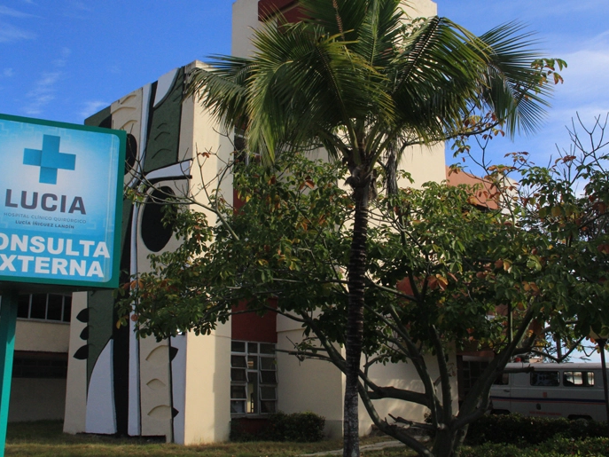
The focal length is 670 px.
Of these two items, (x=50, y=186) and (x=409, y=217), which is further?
(x=409, y=217)

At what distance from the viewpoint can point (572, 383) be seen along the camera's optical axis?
2252cm

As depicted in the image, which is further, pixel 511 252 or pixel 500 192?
pixel 500 192

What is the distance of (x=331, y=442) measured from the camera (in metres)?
17.8

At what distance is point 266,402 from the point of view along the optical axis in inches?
778

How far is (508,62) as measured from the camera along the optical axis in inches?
392

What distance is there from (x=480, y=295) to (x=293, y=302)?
9.99ft

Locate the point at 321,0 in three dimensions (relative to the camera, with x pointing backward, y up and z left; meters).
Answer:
(-9.35, 3.17, -0.23)

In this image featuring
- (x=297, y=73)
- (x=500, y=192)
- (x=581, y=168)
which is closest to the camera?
(x=297, y=73)

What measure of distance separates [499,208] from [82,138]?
282 inches

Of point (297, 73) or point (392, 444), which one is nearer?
point (297, 73)

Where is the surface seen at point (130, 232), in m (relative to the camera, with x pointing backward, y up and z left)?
(-19.44, -0.10, 5.03)

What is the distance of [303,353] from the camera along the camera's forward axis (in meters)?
12.5

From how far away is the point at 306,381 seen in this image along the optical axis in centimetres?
1930

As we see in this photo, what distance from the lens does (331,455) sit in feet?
48.0

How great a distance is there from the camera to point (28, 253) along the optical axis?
29.2 feet

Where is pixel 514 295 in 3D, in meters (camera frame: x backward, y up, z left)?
(-9.24, -0.91, -2.88)

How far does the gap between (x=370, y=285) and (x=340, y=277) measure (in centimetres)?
101

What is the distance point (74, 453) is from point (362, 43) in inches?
449

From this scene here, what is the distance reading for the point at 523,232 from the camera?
391 inches

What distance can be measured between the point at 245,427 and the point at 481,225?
1062 cm

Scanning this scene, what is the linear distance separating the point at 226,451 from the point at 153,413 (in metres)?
2.64

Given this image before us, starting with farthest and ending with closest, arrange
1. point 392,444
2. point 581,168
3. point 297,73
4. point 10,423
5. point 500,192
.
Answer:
point 10,423 > point 392,444 > point 500,192 > point 581,168 > point 297,73
